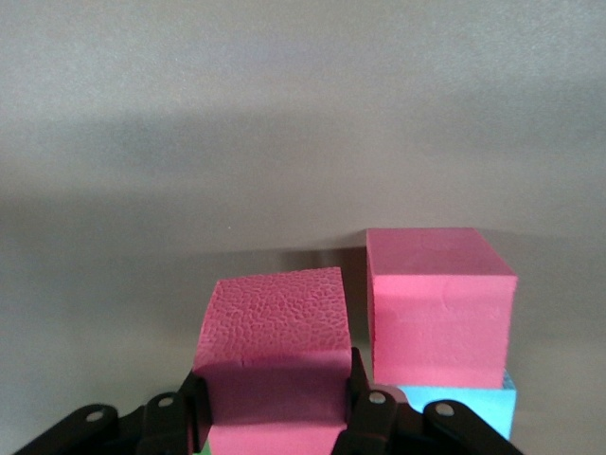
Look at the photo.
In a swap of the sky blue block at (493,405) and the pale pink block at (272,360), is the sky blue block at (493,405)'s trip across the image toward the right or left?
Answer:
left
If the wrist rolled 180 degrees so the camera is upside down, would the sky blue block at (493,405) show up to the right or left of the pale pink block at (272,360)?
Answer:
left
